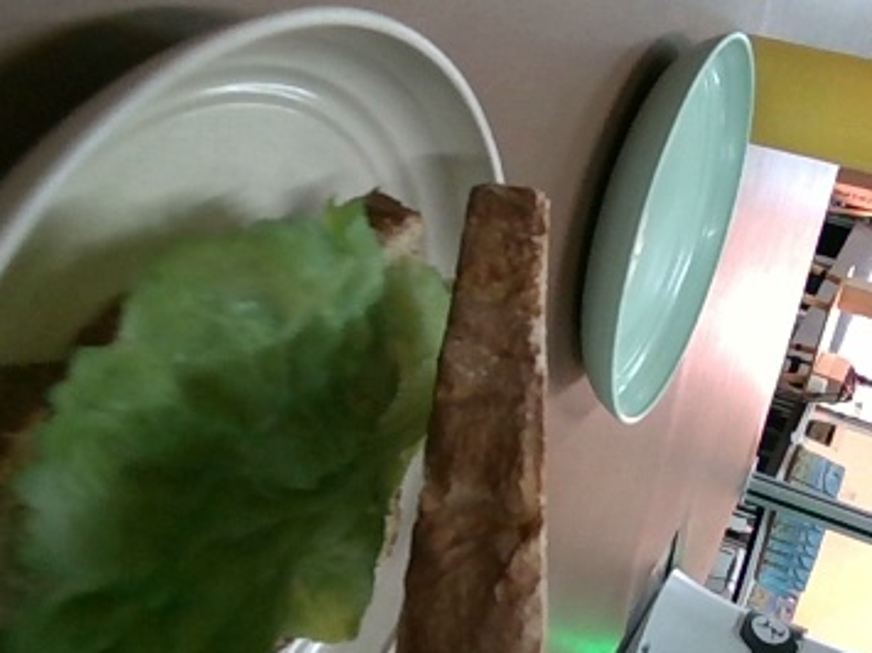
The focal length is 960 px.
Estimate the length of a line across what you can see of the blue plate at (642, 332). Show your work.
Physical size ≈ 16.8 cm
Edge pixels: (608, 406), (717, 39)
Size in the image = √((717 − 608)² + (406 − 39)²) = 383 px
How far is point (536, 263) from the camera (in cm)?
16.8
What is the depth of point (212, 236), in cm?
19.2
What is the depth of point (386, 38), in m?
0.19
